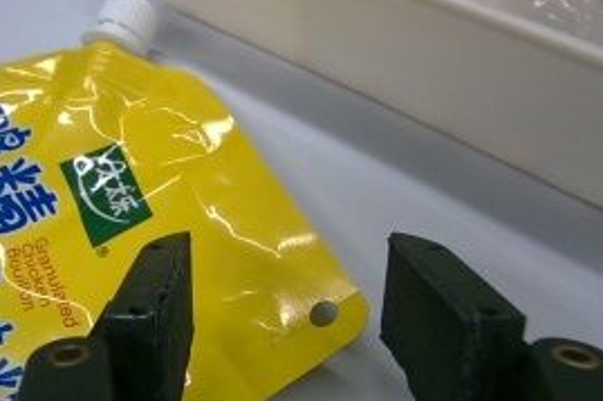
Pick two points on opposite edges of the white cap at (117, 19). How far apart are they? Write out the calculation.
Physical span: about 1.9 cm
Edge pixels: (97, 15), (154, 27)
Apparent span = sqrt((154 - 97)^2 + (27 - 15)^2) = 58 px
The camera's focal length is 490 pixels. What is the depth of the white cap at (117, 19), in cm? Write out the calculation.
Depth = focal length * physical span / apparent span = 490 * 1.9 / 58 = 16.1 cm
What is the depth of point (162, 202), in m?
0.137
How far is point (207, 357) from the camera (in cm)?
11.4
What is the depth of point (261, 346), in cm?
11.3
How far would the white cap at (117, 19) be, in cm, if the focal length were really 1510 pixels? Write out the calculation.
Depth = focal length * physical span / apparent span = 1510 * 1.9 / 58 = 49.5 cm
